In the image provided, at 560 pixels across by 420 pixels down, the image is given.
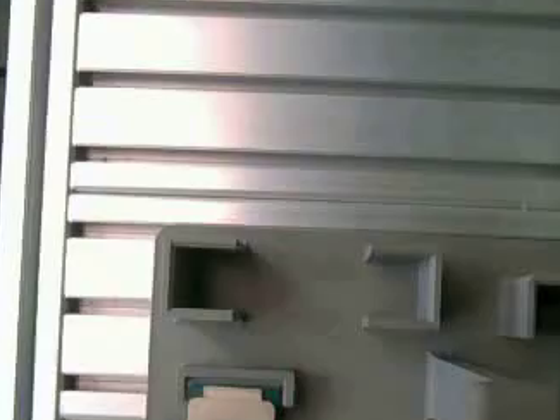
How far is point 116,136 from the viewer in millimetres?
371

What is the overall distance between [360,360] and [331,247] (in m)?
0.060

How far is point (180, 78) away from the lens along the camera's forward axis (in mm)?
375

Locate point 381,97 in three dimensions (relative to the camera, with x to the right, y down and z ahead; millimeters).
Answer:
(54, -59, 365)

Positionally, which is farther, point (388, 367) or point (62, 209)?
point (62, 209)

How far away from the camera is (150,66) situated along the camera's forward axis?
0.375 m

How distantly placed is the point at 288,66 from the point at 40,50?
132 mm

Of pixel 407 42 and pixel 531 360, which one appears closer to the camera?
pixel 531 360

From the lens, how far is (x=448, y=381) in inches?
11.36

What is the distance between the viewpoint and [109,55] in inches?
14.85

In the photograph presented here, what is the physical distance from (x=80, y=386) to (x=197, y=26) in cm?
19.9

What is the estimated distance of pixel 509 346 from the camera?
33.5 centimetres

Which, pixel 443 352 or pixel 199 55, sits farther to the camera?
pixel 199 55

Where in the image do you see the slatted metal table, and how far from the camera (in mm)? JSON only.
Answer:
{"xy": [379, 74], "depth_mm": 366}

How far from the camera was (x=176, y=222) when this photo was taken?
36.3 centimetres

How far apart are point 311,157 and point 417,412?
0.467 feet

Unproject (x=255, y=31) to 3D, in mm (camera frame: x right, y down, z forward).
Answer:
(-12, -93, 374)

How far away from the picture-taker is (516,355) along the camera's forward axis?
33.4 centimetres
